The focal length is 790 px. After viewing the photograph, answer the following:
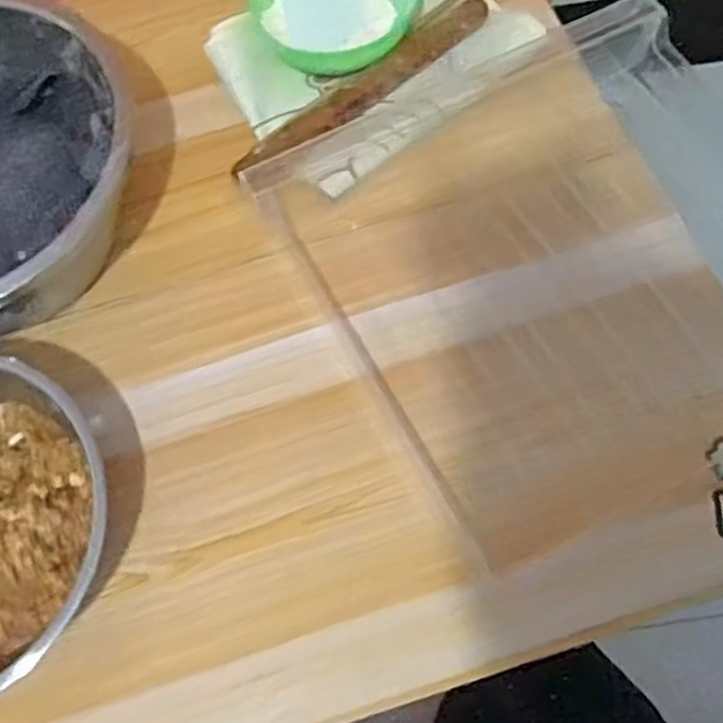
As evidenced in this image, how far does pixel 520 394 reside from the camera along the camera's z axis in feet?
1.97

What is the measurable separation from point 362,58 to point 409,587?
43.6 cm

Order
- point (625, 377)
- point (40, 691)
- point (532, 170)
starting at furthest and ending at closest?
point (532, 170)
point (625, 377)
point (40, 691)

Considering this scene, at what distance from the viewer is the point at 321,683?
0.51 m

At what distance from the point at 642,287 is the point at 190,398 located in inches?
13.99

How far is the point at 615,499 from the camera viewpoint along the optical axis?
0.57 meters

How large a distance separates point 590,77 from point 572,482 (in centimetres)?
37.0

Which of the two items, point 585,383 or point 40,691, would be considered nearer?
point 40,691

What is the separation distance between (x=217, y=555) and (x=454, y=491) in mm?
174

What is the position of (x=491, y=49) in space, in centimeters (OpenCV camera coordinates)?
(11.4, -27.5, 70.2)

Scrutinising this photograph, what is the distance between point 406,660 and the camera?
52.1cm

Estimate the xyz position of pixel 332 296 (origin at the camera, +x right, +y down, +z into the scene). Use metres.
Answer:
(-0.024, -0.052, 0.639)

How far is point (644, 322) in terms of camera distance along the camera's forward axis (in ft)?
2.01

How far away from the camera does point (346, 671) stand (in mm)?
518

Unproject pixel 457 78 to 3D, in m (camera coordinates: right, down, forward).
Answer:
(0.083, -0.246, 0.693)

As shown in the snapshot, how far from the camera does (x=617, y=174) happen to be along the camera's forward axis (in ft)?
2.17

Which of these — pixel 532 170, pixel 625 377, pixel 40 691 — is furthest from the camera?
pixel 532 170

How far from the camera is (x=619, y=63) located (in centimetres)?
71.2

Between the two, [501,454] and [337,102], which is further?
[337,102]

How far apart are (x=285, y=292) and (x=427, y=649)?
29.0 centimetres

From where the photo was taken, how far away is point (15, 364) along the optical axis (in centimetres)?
51.9

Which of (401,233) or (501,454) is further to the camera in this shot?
(401,233)

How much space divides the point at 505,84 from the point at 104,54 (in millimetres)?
334
